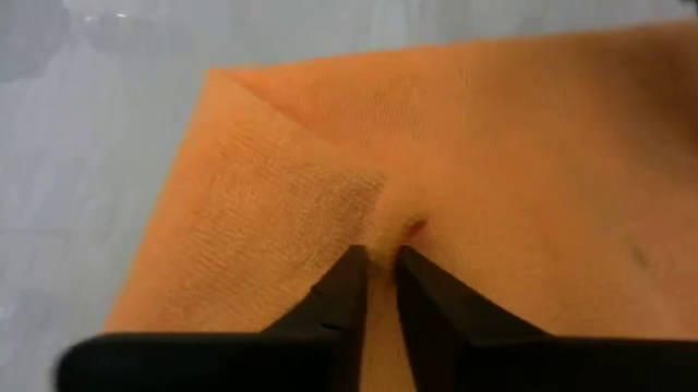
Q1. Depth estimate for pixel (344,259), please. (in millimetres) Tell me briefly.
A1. Pixel (344,259) sits 92 millimetres from the camera.

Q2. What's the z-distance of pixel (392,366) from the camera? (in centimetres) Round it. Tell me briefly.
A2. Relative to the camera, pixel (392,366) sits at a depth of 10 centimetres.

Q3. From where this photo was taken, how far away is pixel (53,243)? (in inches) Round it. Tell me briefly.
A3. Pixel (53,243) is at a depth of 5 inches.

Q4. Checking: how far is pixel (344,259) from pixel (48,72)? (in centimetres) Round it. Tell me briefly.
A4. The distance separating pixel (344,259) and pixel (48,72) is roughly 16 centimetres.

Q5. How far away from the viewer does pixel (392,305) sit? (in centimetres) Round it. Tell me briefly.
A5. The range from the camera to pixel (392,305) is 11 centimetres.

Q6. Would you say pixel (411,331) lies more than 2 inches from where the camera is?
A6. Yes

